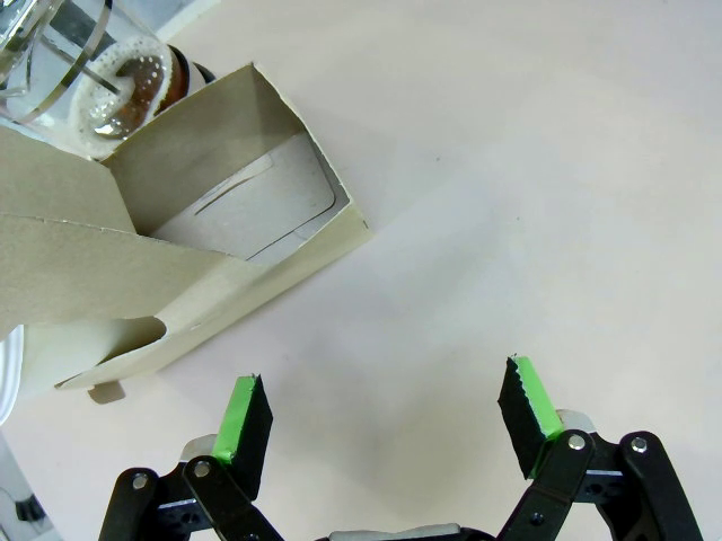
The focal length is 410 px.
The estimated depth of the carrier seen at (243,220) from the camera is 10in.
The front-to-back separation from the spot at (521,390) back to the spot at (428,486) is 5in.
distance from the spot at (709,320) to the carrier seen at (243,220) is roughly 13in
